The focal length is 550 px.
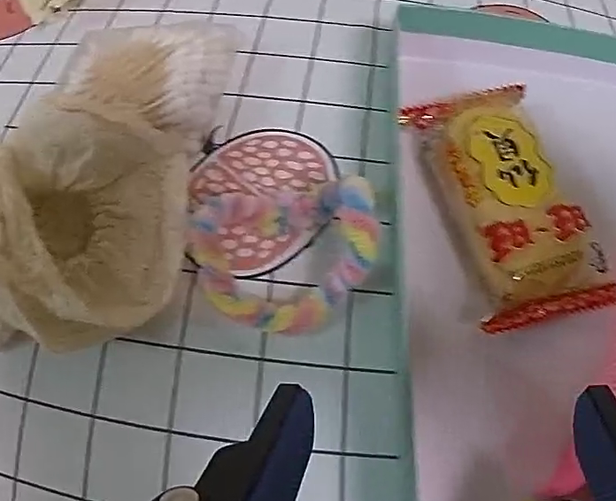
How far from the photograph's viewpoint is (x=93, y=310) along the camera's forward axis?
0.536ft

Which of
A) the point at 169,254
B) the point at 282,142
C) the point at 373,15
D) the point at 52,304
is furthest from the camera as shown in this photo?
the point at 373,15

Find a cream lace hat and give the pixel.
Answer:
(62, 233)

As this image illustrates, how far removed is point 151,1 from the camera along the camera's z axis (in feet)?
0.914

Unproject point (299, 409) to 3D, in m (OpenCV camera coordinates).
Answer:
(-0.002, 0.032, 0.106)

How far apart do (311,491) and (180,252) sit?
9.1 centimetres

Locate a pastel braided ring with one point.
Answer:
(292,259)

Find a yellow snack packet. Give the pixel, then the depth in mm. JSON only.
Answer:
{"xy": [518, 206], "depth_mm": 179}

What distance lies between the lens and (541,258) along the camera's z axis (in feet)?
0.561

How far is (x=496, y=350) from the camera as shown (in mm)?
182

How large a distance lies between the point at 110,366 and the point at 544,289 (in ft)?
0.511

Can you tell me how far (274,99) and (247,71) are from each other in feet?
0.078

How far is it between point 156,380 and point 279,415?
0.311ft

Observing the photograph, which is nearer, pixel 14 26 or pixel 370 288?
pixel 370 288

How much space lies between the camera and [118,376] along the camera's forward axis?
18.2 cm

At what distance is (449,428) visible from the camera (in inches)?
6.69

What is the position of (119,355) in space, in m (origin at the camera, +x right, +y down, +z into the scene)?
(-0.069, 0.036, 0.185)

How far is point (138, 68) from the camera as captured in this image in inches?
8.40

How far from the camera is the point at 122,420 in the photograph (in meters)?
0.175

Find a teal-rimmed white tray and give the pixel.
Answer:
[404,268]

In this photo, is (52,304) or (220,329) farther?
(220,329)
